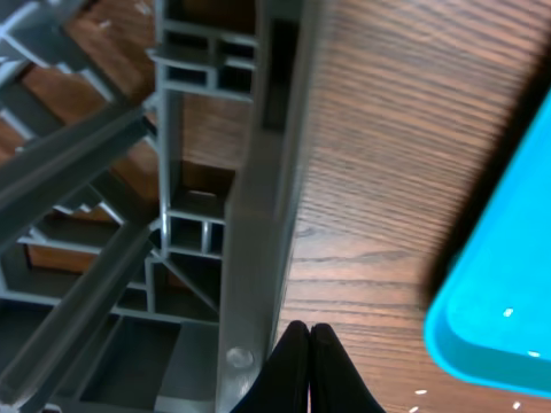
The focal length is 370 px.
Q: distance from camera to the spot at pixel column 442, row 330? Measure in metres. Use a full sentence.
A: Relative to the camera, the spot at pixel column 442, row 330 sits at a depth of 0.191 metres.
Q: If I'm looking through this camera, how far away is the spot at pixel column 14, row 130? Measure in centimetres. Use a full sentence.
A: Relative to the camera, the spot at pixel column 14, row 130 sits at a depth of 16.8 centimetres.
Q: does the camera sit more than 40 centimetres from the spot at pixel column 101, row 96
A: No.
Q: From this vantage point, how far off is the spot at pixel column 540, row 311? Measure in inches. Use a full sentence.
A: The estimated depth of the spot at pixel column 540, row 311 from the camera is 7.3 inches.
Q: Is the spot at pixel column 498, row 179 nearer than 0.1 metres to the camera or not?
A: No.
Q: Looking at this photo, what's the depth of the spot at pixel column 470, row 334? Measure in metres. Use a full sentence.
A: The camera sees the spot at pixel column 470, row 334 at a depth of 0.197 metres.
